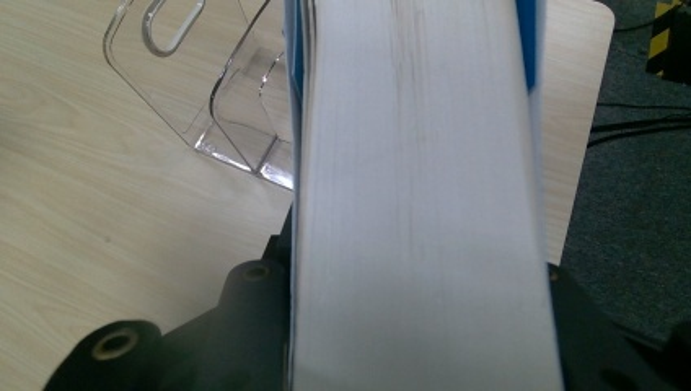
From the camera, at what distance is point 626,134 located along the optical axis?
3.620 ft

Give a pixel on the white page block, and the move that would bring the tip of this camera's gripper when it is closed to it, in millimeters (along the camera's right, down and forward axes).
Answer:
[416,202], offset (5, -5, -43)

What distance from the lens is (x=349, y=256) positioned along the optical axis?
6.7cm

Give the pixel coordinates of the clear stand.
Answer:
[220, 98]

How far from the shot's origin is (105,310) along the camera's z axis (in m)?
0.320

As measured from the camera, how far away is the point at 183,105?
1.111 ft

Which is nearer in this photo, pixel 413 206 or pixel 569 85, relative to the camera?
pixel 413 206

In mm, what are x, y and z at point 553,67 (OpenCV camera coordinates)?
(224, -137, 378)

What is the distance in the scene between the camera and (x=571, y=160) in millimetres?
341

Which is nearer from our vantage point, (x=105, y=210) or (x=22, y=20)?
(x=105, y=210)

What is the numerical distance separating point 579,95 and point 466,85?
0.371 m

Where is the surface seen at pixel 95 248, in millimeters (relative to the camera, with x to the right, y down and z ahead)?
(-242, 52, 341)

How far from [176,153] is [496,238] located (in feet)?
1.207

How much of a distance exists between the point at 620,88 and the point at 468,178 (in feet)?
4.764

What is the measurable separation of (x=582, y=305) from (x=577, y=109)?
36.3 cm

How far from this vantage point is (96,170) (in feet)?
1.210

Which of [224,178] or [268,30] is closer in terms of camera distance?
[268,30]

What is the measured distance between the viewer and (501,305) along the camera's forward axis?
6.3 cm

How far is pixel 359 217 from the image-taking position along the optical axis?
0.069 m
